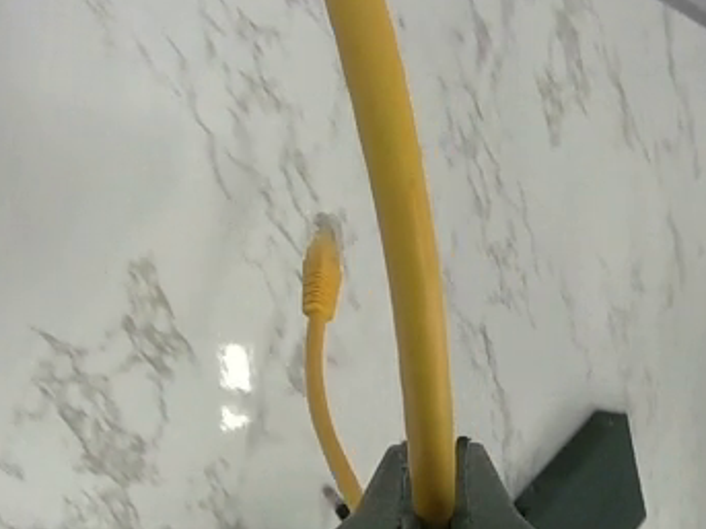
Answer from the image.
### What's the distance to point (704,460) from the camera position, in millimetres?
~741 millimeters

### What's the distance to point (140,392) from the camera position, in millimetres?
~340 millimeters

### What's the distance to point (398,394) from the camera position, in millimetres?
~443 millimeters

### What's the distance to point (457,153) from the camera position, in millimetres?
~483 millimeters

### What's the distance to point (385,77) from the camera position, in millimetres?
~85 millimeters

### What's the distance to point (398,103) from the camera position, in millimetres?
~86 millimeters

